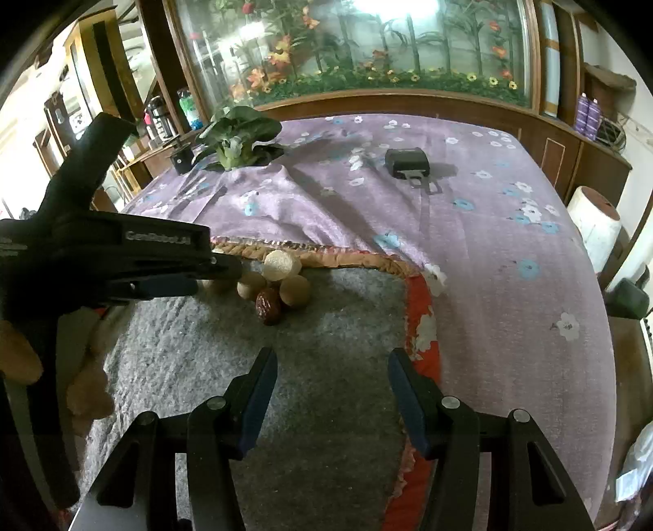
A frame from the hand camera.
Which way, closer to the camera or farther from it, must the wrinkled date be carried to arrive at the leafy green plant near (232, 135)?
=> farther
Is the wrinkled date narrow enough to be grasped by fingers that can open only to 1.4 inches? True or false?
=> true
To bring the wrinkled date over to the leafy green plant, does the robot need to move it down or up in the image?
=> up
